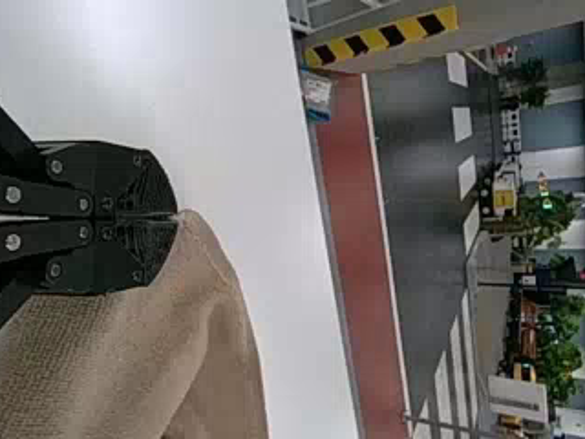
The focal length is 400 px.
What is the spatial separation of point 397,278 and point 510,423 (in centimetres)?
609.1

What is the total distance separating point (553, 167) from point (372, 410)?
13428mm

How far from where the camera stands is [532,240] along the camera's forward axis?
7.759m

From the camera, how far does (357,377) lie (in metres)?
2.552

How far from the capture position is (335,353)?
0.583m

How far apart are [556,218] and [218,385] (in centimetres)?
916.3

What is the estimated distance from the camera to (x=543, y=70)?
39.717 ft

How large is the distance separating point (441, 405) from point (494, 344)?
4.861m

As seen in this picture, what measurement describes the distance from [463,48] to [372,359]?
2.136 metres

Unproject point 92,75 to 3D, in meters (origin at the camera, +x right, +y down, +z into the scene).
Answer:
(-0.153, -0.110, 0.308)

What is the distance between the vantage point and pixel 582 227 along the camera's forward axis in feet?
37.653

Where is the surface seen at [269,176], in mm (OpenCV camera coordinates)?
(-27, -52, 480)

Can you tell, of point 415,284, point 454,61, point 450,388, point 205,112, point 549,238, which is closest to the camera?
point 205,112

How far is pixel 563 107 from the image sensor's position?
12.249 meters

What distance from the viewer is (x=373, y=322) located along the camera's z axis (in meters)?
2.849

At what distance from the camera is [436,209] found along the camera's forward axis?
4.719 metres

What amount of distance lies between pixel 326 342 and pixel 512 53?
14.766 metres

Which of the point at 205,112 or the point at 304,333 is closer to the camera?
the point at 205,112

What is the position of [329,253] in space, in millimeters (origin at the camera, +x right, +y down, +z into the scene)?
(221, 197, 2305)

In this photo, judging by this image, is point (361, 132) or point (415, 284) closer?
point (361, 132)

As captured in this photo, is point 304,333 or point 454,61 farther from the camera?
point 454,61

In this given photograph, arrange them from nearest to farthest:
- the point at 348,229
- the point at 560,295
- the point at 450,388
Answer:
the point at 348,229
the point at 450,388
the point at 560,295

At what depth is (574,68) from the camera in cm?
1171.4
